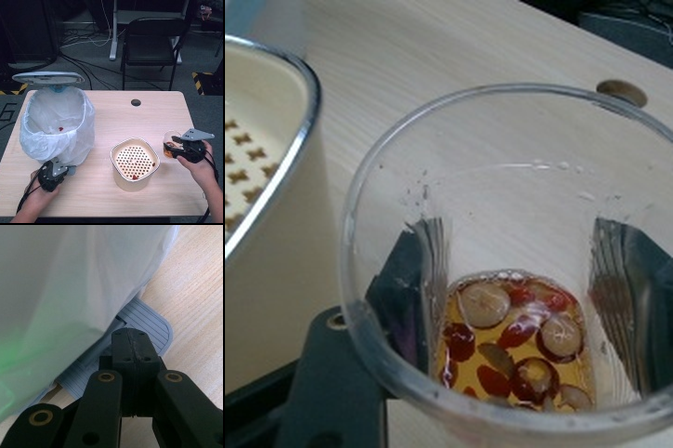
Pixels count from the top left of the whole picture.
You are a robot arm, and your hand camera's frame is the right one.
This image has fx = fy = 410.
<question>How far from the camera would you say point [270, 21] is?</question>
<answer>It's 31.9 cm away.</answer>
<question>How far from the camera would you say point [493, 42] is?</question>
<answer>It's 42.4 cm away.</answer>
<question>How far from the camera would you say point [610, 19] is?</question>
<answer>It's 181.6 cm away.</answer>
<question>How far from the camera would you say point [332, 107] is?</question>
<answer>It's 34.5 cm away.</answer>
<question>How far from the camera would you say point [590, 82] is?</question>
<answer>It's 38.6 cm away.</answer>
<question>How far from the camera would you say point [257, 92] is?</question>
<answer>It's 16.8 cm away.</answer>
